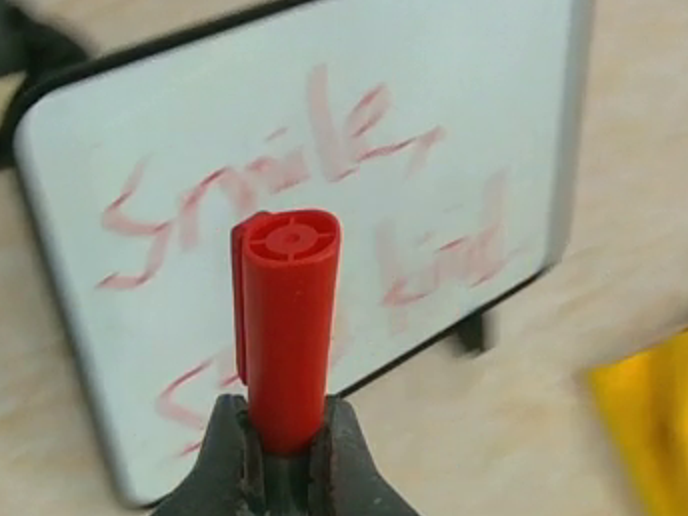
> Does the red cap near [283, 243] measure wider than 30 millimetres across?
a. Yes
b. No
b.
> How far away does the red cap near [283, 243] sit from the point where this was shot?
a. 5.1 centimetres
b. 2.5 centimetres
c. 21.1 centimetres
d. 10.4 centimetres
d.
